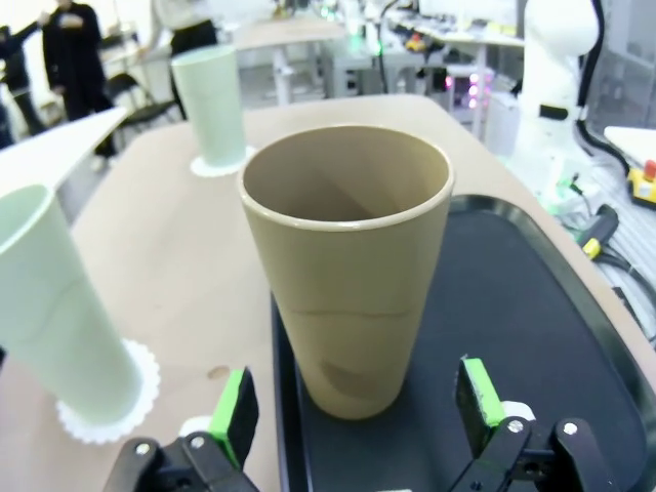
Depth reading at the tan cup seen at (349,267)?
Answer:
I'd say 0.123 meters.
Depth reading at the point at (592,414)?
Answer:
I'd say 0.196 meters.
Depth reading at the point at (229,413)?
Answer:
I'd say 0.104 meters.
